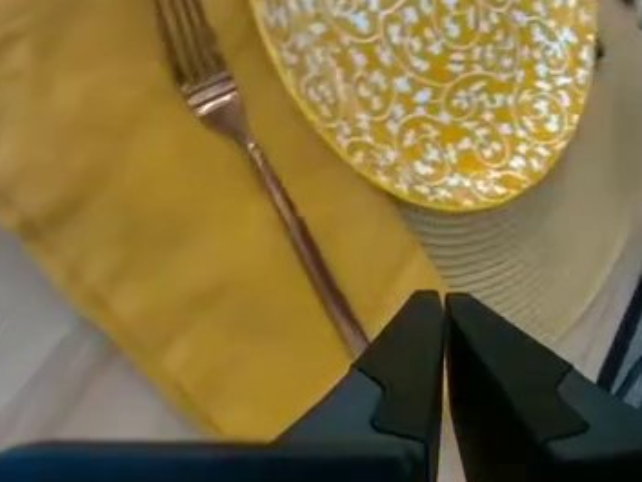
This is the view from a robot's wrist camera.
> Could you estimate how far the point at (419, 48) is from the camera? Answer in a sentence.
The distance from the camera to the point at (419, 48) is 28.1cm.
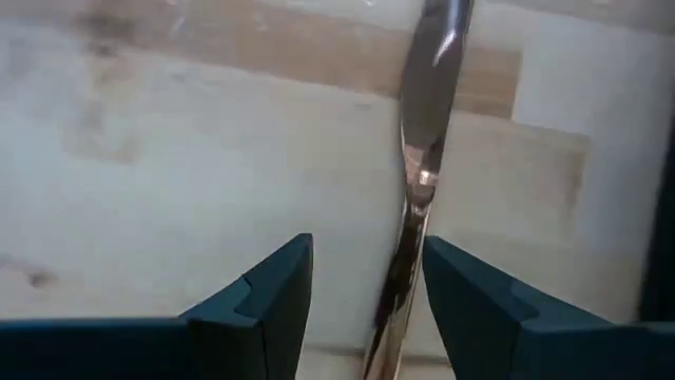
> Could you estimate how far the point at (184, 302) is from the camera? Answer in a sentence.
The distance from the camera to the point at (184, 302) is 13.6cm.
